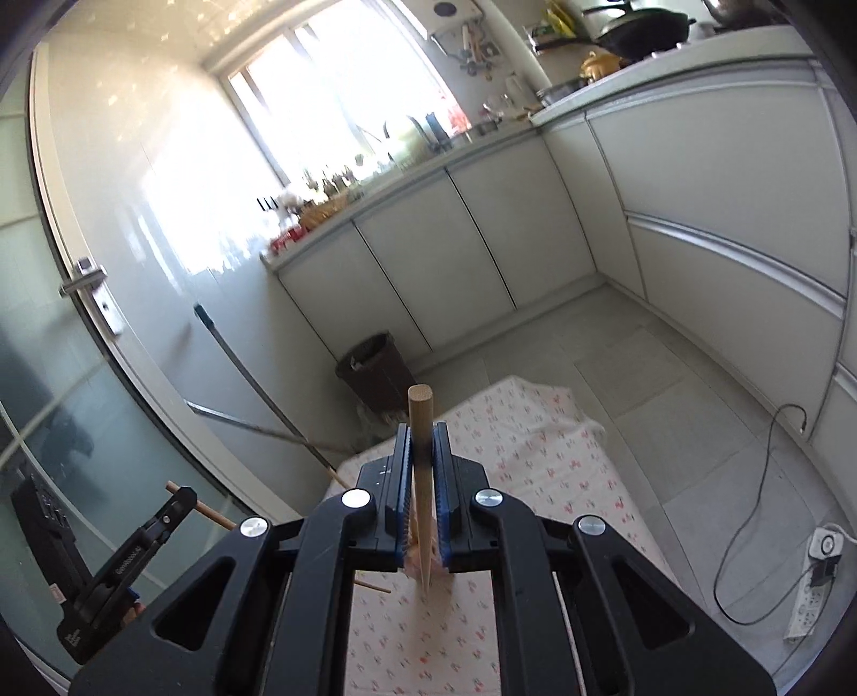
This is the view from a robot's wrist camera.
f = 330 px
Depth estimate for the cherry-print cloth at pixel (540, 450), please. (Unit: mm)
521mm.
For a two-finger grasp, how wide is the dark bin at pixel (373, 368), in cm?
21.9cm.
